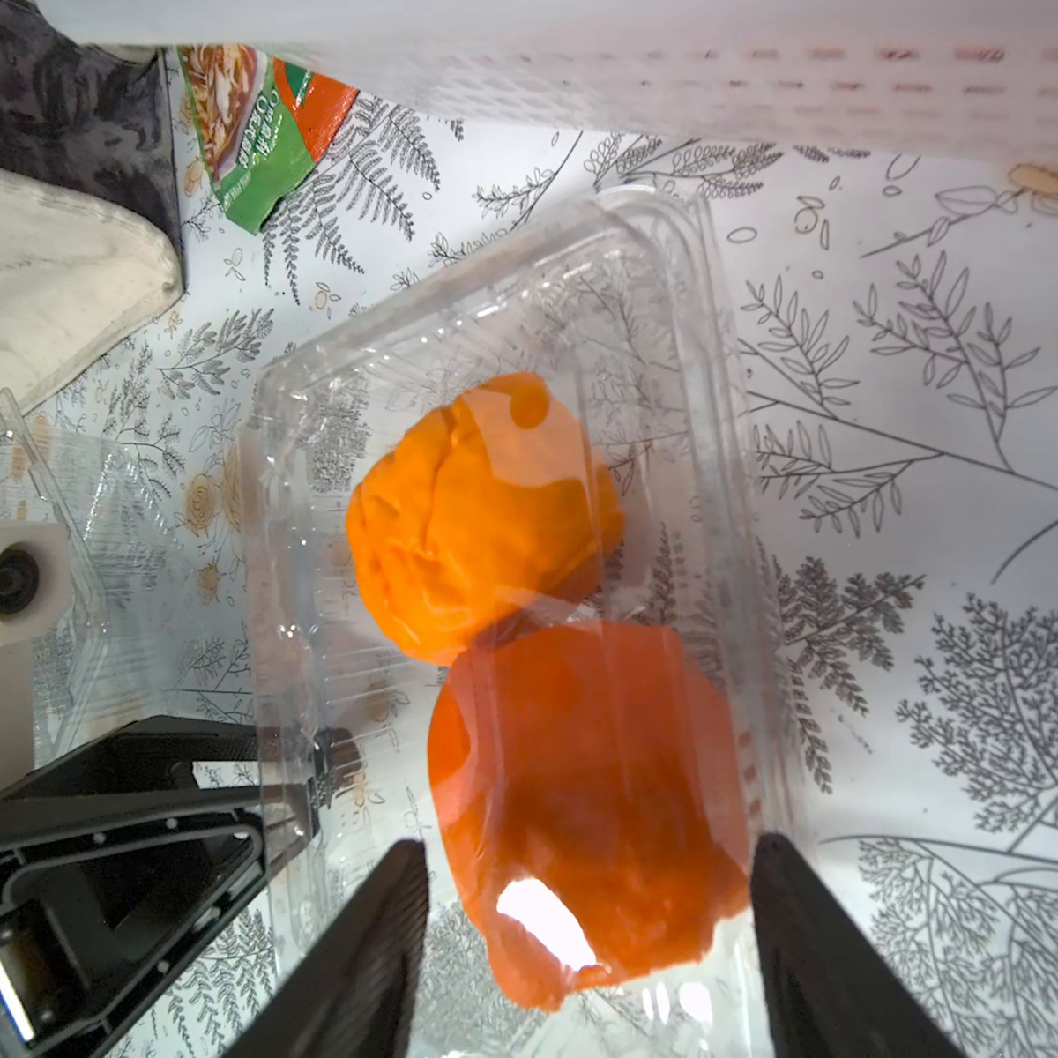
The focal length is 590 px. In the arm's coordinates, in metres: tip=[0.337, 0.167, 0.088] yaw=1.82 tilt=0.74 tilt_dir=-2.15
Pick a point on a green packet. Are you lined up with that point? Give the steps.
Green packet: pixel (270, 112)
Where the gripper would land, going straight down: (628, 834)
Gap right in the picture: about -0.198 m
Gap up in the picture: about 0.231 m
Picture right, in the arm's axes = (cos(yaw), sin(yaw)) = (cos(1.82), sin(1.82)) = (-0.247, 0.969)
Picture up, in the arm's axes = (-sin(yaw), cos(yaw)) = (-0.969, -0.247)
Move = gap right * picture right + gap up * picture up = -0.198 * (-0.247, 0.969) + 0.231 * (-0.969, -0.247) = (-0.175, -0.249) m
Goal = tip + move = (0.337, 0.167) + (-0.175, -0.249) = (0.162, -0.082) m
Length of the move = sqrt((-0.175)^2 + (-0.249)^2) = 0.304 m
Lined up (within 0.02 m)? 0.304 >= 0.02, so no
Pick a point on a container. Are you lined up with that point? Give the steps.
Container: pixel (587, 302)
Where the gripper would land, going straight down: (628, 834)
Gap right in the picture: about -0.044 m
Gap up in the picture: about 0.123 m
Picture right, in the arm's axes = (cos(yaw), sin(yaw)) = (cos(1.82), sin(1.82)) = (-0.247, 0.969)
Picture up, in the arm's axes = (-sin(yaw), cos(yaw)) = (-0.969, -0.247)
Move = gap right * picture right + gap up * picture up = -0.044 * (-0.247, 0.969) + 0.123 * (-0.969, -0.247) = (-0.108, -0.073) m
Goal = tip + move = (0.337, 0.167) + (-0.108, -0.073) = (0.229, 0.094) m
Length of the move = sqrt((-0.108)^2 + (-0.073)^2) = 0.130 m
Lined up (within 0.02 m)? 0.130 >= 0.02, so no
